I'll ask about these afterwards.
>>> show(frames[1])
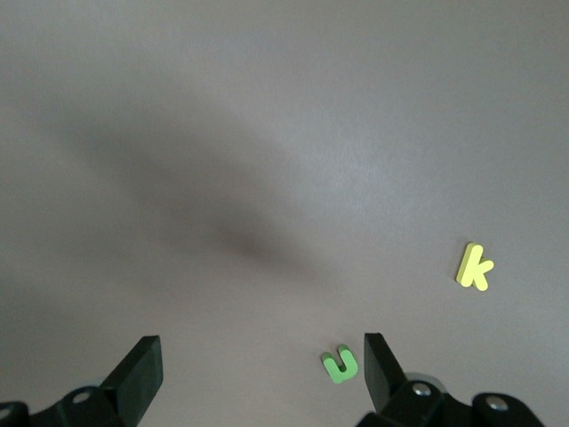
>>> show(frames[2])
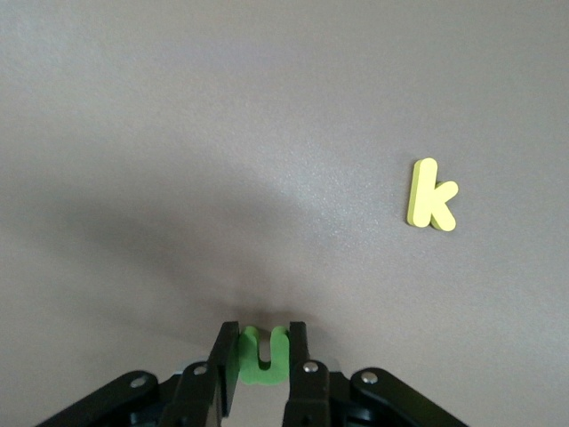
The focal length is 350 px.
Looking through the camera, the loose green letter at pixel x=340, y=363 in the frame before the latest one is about 0.273 m away.
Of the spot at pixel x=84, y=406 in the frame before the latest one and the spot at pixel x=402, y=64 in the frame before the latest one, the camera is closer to the spot at pixel x=84, y=406 in the frame before the latest one.
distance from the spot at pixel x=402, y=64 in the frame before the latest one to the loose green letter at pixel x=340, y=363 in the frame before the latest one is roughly 0.228 m
